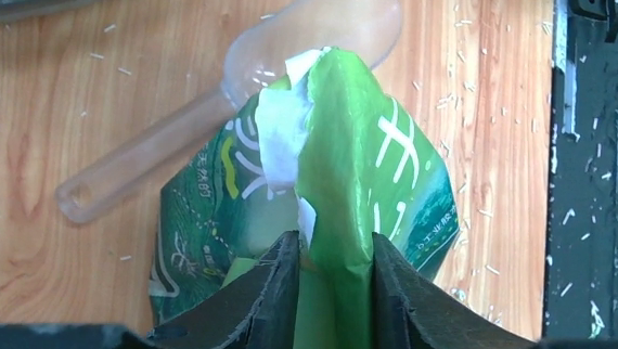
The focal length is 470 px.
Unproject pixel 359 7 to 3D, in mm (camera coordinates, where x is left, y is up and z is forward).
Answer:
(-37, 120, 337)

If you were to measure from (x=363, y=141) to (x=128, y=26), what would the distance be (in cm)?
22.4

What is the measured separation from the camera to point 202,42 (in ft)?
1.017

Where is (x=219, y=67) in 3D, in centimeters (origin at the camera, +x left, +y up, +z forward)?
(5.8, 6.9, 31.1)

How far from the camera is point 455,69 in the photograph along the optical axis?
0.352 meters

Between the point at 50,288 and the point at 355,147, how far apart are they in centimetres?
22.7

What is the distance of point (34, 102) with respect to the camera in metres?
0.284

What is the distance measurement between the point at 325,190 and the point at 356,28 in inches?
9.01

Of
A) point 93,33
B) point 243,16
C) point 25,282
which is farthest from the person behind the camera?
point 243,16

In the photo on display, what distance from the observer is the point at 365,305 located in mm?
127

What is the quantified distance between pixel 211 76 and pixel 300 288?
8.13 inches

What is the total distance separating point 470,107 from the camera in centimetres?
35.1

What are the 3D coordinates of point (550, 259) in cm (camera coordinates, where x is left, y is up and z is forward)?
(-18.9, -6.7, 35.3)

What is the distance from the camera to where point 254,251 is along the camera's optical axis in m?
0.169

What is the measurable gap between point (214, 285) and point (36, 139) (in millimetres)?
163

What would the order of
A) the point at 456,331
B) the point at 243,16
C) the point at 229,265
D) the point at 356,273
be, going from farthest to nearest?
the point at 243,16
the point at 229,265
the point at 356,273
the point at 456,331

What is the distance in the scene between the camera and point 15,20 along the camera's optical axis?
11.10 inches

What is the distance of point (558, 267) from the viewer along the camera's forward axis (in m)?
0.353

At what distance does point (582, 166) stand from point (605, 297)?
0.108m

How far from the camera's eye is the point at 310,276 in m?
0.138

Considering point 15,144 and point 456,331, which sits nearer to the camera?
point 456,331

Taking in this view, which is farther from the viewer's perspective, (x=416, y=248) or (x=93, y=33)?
(x=93, y=33)
